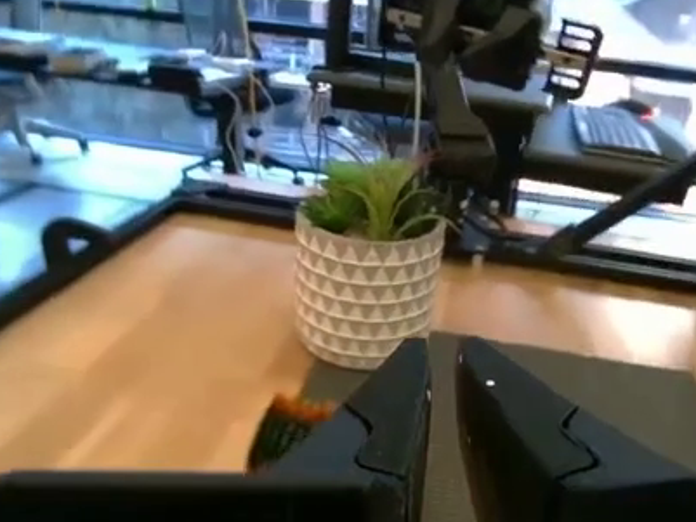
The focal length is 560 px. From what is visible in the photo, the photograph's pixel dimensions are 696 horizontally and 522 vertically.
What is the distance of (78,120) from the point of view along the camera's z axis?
3625 millimetres

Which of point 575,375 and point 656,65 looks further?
point 656,65

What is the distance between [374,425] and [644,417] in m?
0.499

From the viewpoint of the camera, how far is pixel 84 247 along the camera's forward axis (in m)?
0.684

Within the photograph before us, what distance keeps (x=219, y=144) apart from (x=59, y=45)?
0.837 metres

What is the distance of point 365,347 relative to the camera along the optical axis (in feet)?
1.644

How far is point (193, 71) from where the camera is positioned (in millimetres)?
2377

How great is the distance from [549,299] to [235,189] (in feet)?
1.681

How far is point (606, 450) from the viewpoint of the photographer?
2.44 inches

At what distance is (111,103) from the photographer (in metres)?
3.530

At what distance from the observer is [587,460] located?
60 millimetres

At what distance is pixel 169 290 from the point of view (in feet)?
2.105

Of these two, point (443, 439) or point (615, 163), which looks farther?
point (615, 163)

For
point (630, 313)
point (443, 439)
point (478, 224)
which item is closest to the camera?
point (443, 439)

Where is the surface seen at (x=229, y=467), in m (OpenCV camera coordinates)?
(-0.084, 0.149, 0.409)

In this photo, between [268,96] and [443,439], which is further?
[268,96]

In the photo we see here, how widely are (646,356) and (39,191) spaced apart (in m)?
3.650

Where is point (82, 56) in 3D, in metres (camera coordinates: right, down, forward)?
(-1.115, -0.863, 2.459)

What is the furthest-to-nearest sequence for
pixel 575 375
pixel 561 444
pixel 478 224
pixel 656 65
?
pixel 656 65 → pixel 478 224 → pixel 575 375 → pixel 561 444

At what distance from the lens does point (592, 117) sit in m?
1.265

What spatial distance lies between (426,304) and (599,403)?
0.598 feet

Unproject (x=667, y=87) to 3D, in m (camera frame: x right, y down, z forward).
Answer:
(1.511, -0.822, 2.541)

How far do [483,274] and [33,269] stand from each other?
52.4 cm
